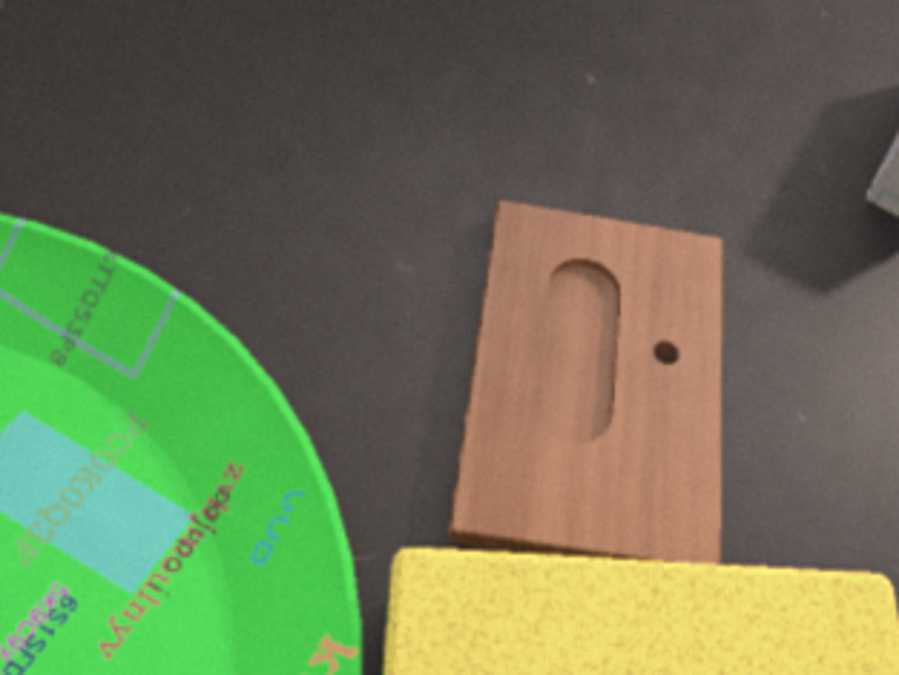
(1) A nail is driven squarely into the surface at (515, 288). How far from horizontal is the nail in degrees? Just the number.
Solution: 90
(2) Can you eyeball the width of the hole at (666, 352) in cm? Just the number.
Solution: 0.8
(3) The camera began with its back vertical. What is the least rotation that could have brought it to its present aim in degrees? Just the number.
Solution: 60
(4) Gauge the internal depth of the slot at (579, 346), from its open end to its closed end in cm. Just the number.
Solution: 0.4
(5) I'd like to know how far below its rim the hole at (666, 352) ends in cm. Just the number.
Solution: 0.7
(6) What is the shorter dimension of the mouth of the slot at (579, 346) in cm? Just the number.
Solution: 2.1
